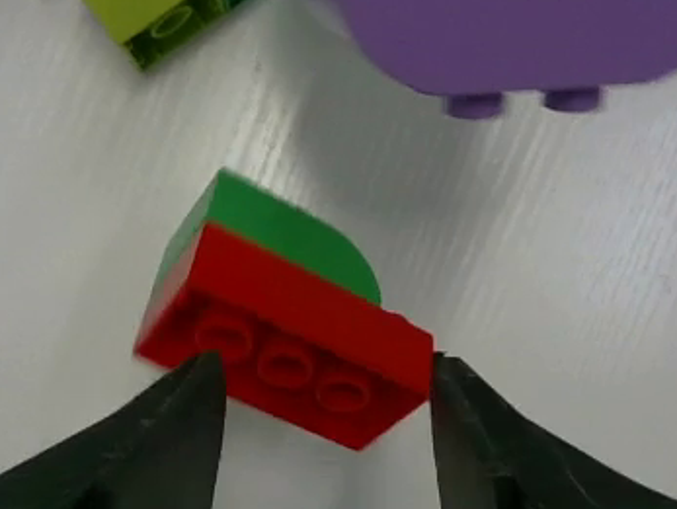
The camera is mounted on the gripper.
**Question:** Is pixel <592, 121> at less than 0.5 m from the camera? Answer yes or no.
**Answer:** yes

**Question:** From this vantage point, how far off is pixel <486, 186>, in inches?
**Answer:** about 9.3 in

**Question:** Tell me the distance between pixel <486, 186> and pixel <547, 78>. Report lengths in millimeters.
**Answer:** about 131 mm

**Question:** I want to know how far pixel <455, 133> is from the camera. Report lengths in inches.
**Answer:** about 9.3 in

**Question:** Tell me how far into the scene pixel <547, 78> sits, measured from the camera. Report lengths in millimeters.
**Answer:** about 107 mm

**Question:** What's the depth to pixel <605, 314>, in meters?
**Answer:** about 0.239 m

